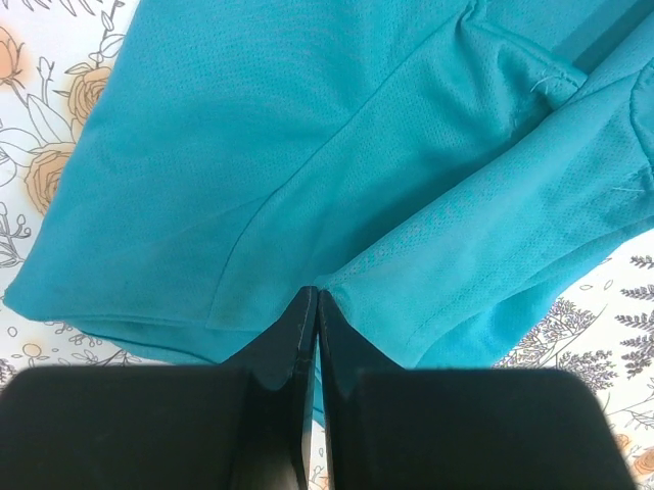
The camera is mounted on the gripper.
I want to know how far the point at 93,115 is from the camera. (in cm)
15.3 cm.
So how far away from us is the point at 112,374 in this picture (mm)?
33 mm.
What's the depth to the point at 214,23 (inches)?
5.6 in.
